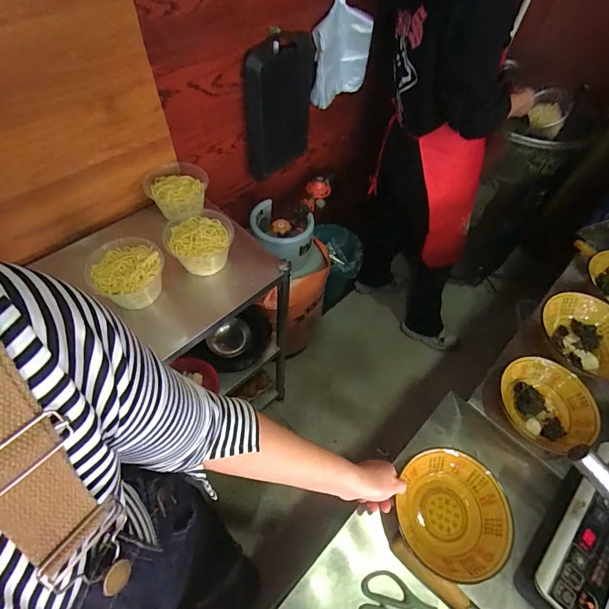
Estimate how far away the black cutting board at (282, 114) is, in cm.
105.6
